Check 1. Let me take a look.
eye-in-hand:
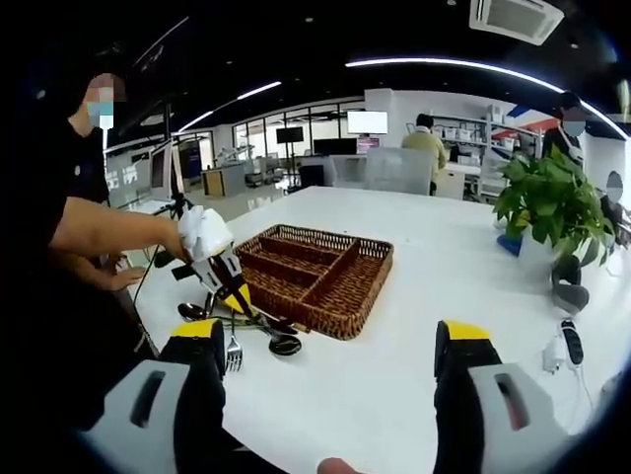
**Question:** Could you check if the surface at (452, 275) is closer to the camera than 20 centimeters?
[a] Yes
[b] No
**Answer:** [b]

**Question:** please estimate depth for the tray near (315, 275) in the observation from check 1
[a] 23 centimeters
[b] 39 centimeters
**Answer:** [b]

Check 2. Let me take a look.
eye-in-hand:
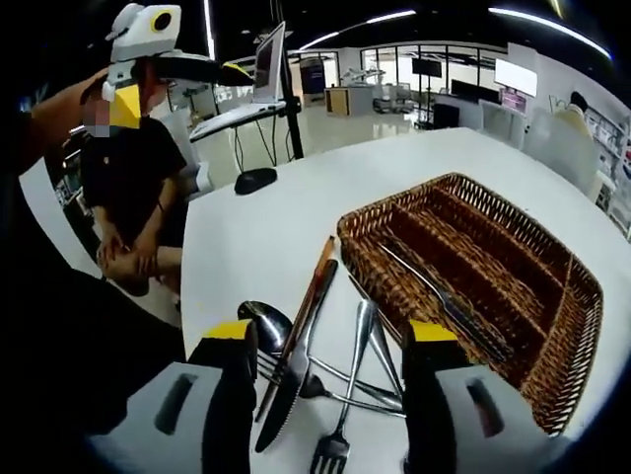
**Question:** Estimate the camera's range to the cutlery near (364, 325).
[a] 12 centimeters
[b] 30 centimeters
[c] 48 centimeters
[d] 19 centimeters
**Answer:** [d]

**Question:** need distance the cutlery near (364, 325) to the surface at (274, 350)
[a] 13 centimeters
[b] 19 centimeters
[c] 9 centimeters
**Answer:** [c]

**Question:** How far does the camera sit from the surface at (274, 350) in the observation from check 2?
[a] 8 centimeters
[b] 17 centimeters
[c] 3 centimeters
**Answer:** [b]

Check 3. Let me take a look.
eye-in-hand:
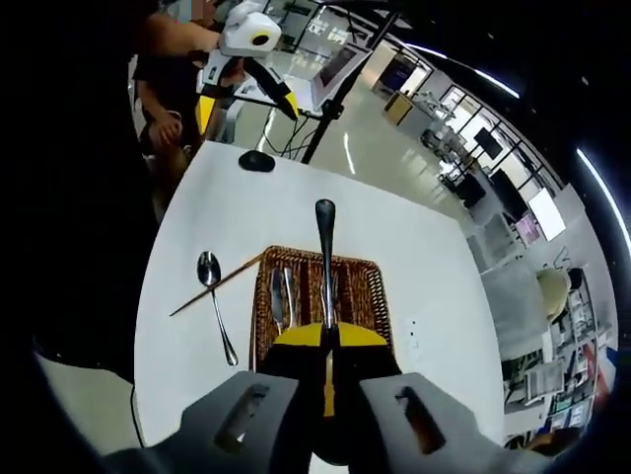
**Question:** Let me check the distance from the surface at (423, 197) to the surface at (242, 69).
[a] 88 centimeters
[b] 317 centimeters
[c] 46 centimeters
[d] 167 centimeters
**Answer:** [b]

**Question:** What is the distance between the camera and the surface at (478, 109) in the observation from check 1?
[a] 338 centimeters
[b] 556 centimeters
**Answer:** [a]

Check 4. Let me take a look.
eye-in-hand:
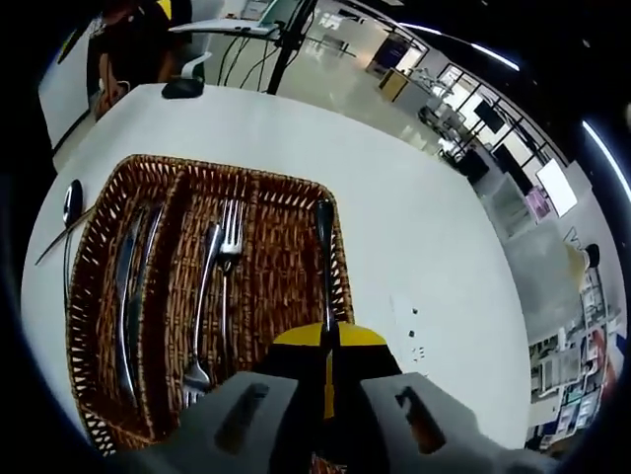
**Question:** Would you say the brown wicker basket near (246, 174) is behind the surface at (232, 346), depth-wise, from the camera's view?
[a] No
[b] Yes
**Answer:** [b]

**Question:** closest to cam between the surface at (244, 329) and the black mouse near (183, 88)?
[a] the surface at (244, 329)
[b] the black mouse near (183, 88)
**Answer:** [a]

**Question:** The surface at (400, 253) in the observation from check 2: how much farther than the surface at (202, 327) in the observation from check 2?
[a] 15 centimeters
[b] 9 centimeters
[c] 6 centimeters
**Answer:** [c]

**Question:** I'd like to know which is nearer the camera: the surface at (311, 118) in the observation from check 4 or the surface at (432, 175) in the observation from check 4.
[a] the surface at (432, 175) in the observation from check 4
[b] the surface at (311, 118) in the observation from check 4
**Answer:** [b]

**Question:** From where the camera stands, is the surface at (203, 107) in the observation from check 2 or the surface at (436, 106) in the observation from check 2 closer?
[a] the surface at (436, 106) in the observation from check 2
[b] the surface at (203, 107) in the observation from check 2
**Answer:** [a]

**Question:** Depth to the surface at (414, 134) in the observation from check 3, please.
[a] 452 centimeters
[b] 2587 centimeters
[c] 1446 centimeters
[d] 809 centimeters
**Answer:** [a]

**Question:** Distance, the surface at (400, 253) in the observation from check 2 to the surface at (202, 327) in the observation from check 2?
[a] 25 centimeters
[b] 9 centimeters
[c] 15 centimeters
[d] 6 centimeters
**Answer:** [a]

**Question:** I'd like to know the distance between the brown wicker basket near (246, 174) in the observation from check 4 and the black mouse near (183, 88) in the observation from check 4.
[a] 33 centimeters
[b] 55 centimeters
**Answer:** [a]

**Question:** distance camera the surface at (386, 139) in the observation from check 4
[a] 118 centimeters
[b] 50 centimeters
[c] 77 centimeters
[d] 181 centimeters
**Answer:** [b]

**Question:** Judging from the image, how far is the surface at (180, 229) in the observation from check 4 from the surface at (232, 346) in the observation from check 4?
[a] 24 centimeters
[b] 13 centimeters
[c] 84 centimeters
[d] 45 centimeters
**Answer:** [b]

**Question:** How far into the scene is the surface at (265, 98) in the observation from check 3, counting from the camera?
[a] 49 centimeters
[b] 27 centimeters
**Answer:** [a]

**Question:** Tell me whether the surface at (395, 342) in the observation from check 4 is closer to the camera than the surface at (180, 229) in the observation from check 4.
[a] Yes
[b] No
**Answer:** [b]

